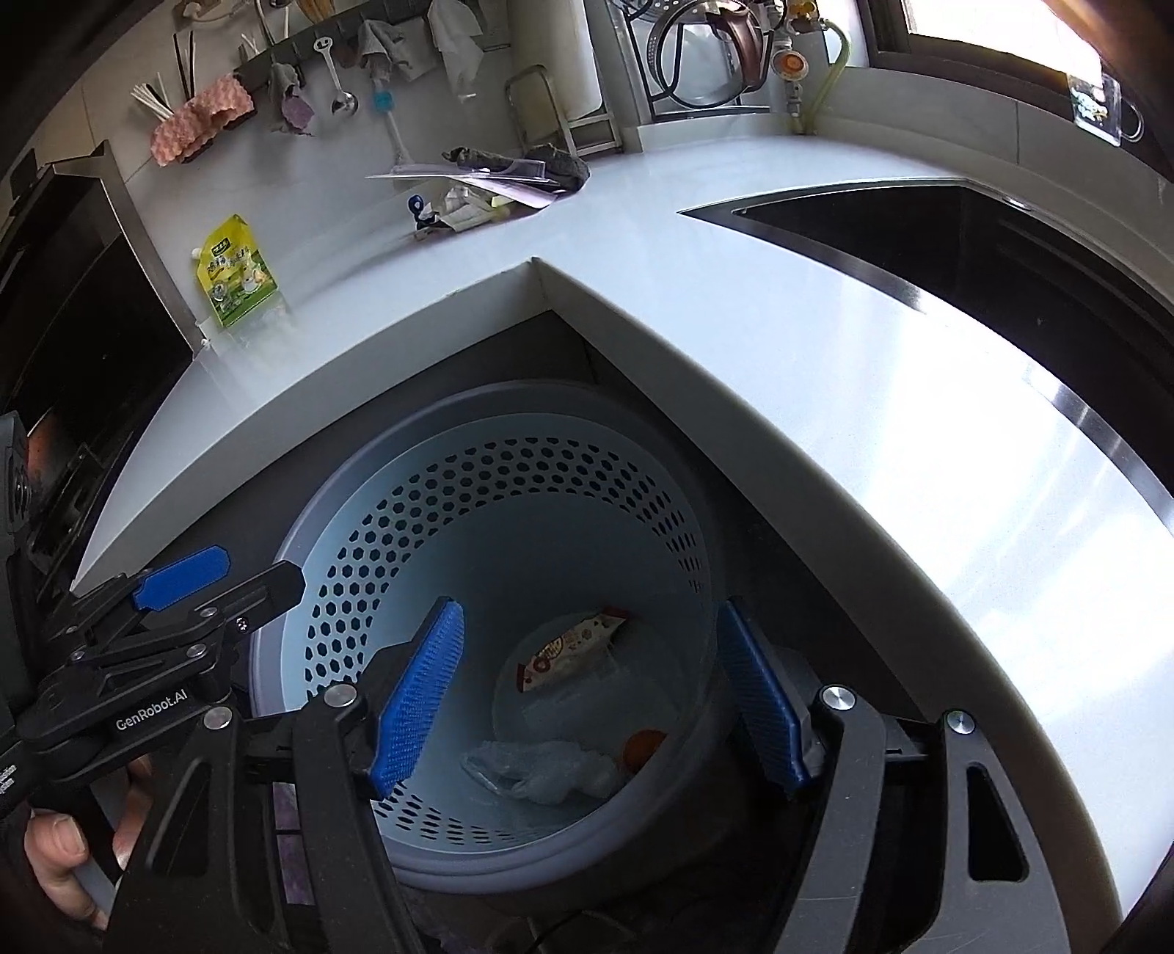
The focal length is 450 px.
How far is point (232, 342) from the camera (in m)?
0.423
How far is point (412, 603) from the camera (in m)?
0.328
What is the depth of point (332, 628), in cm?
25.5
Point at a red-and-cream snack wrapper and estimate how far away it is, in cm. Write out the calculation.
Location: (569, 649)
Opposite edges: (519, 686), (622, 615)
Size in pixels = sqrt((622 - 519)**2 + (686 - 615)**2) = 125 px
Physical size ~ 11.5 cm
Distance = focal length * physical size / size in pixels = 450 * 11.5 / 125 = 41.4 cm
